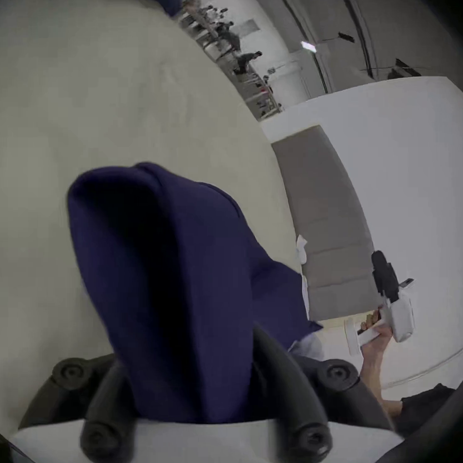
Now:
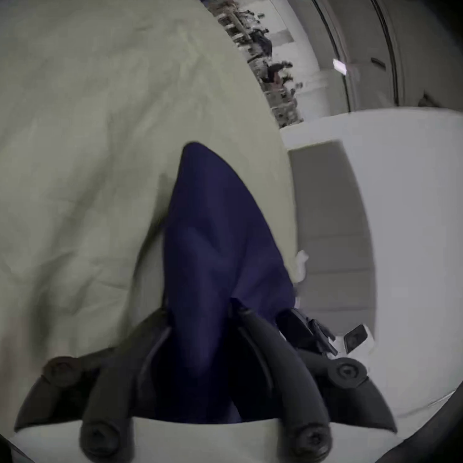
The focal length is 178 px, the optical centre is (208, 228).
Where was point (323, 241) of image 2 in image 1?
[318, 223]
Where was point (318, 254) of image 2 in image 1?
[316, 236]
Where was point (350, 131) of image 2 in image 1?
[327, 114]
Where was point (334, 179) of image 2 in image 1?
[318, 164]
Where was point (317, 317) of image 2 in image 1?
[325, 293]
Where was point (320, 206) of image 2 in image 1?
[310, 191]
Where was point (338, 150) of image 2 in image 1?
[319, 135]
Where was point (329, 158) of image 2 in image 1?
[311, 144]
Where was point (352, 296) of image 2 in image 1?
[354, 268]
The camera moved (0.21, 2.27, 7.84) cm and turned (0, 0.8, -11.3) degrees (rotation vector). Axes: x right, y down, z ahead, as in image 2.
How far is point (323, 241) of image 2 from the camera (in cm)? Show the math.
Same point in image 1: (318, 223)
Lens distortion: too large to triangulate
Depth ≈ 70.3 cm
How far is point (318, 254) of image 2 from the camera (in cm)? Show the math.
Same point in image 1: (316, 236)
Lens distortion: too large to triangulate
Depth ≈ 69.5 cm
